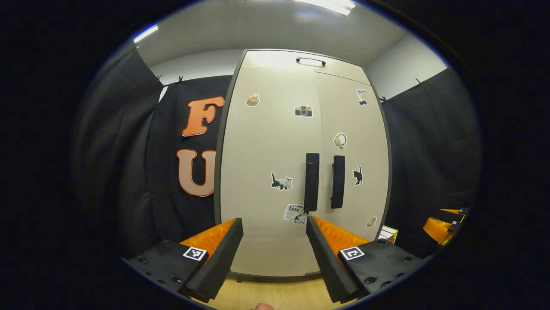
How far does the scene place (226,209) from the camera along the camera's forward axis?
314mm

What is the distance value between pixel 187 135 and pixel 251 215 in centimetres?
76.6

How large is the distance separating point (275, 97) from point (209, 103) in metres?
0.680

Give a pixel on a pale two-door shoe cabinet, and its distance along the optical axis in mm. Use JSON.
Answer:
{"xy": [275, 163], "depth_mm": 334}

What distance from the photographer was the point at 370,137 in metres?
0.348

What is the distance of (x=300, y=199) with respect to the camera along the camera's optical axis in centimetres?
32.0

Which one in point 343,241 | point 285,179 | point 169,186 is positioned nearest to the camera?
point 343,241

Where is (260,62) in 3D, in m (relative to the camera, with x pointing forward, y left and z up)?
(0.393, 0.047, 0.398)

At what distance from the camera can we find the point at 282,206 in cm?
31.8

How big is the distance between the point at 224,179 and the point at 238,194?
0.179ft

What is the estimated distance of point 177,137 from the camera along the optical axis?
0.768 metres

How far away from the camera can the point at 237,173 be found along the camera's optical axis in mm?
329

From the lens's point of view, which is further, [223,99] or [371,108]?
[223,99]

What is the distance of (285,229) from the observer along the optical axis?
0.309m

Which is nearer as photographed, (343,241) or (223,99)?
(343,241)

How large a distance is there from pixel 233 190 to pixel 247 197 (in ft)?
0.131

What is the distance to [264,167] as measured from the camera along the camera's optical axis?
1.091ft

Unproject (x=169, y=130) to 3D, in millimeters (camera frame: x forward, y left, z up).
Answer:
(761, 745, 216)
